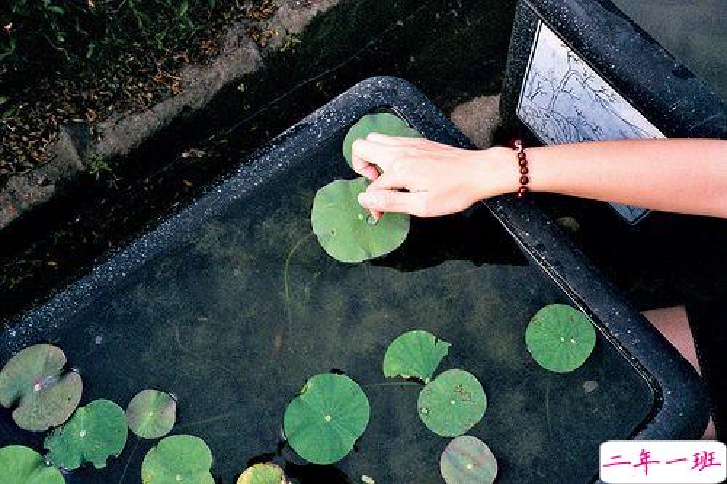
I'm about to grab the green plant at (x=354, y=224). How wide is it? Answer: Approximately 0.10 m.
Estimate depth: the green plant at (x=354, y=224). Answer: Around 1.29 m.
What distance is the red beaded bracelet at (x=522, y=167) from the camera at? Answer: I'd estimate 1.26 m.
